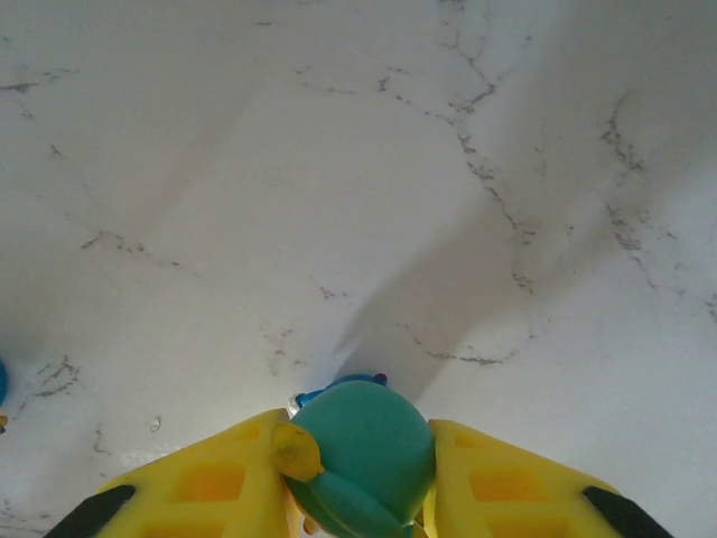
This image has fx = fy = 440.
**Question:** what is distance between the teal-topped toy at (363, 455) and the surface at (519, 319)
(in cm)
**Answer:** around 5.6 cm

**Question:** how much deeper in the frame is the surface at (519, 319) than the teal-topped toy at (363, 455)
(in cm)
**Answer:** around 3.5 cm

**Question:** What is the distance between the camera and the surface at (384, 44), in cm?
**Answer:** around 10.2 cm

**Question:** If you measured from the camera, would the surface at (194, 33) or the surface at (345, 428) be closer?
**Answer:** the surface at (345, 428)

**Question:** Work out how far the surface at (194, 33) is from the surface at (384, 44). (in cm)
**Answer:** around 4.4 cm

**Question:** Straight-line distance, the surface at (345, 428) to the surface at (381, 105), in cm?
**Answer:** around 7.2 cm

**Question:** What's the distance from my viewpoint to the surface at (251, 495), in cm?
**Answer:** around 6.2 cm

